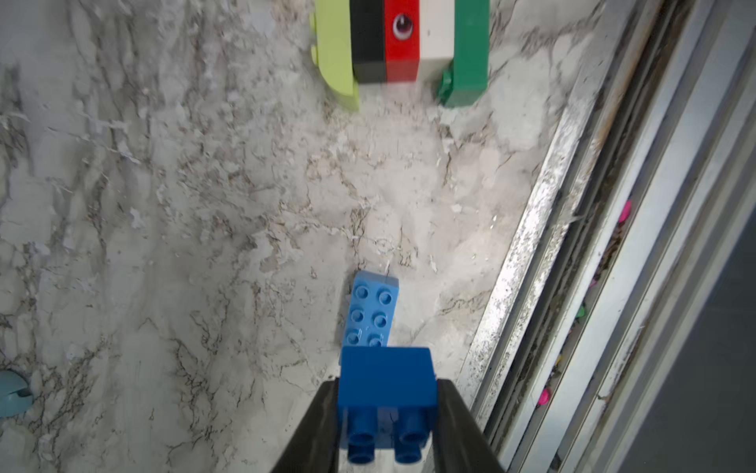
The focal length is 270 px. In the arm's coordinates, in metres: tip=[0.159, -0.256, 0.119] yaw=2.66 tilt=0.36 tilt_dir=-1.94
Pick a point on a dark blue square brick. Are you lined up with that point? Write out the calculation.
Dark blue square brick: at (386, 367)
Where the gripper would land: (381, 391)
Error right in the picture ≈ 0.002 m
Error up in the picture ≈ 0.014 m
Picture right, in the arm's axes = (cos(yaw), sin(yaw)) = (cos(2.66), sin(2.66)) = (-0.886, 0.463)
Picture up, in the arm's axes = (-sin(yaw), cos(yaw)) = (-0.463, -0.886)
Move = error right * picture right + error up * picture up = 0.002 * (-0.886, 0.463) + 0.014 * (-0.463, -0.886) = (-0.008, -0.011) m
New position = tip + move = (0.159, -0.256) + (-0.008, -0.011) = (0.151, -0.267) m
Length of the move = sqrt((-0.008)^2 + (-0.011)^2) = 0.014 m
Lined up (within 0.02 m)? 0.014 < 0.02, so yes
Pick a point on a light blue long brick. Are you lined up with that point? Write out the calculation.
Light blue long brick: at (371, 311)
Where the gripper would land: (381, 391)
Error right in the picture ≈ -0.011 m
Error up in the picture ≈ -0.006 m, after correcting for the viewing angle (in raw pixels, the point is above the landing spot)
Picture right, in the arm's axes = (cos(yaw), sin(yaw)) = (cos(2.66), sin(2.66)) = (-0.886, 0.463)
Picture up, in the arm's axes = (-sin(yaw), cos(yaw)) = (-0.463, -0.886)
Move = error right * picture right + error up * picture up = -0.011 * (-0.886, 0.463) + (-0.006) * (-0.463, -0.886) = (0.013, 0.000) m
New position = tip + move = (0.159, -0.256) + (0.013, 0.000) = (0.172, -0.256) m
Length of the move = sqrt(0.013^2 + 0.000^2) = 0.013 m
Lined up (within 0.02 m)? 0.013 < 0.02, so yes
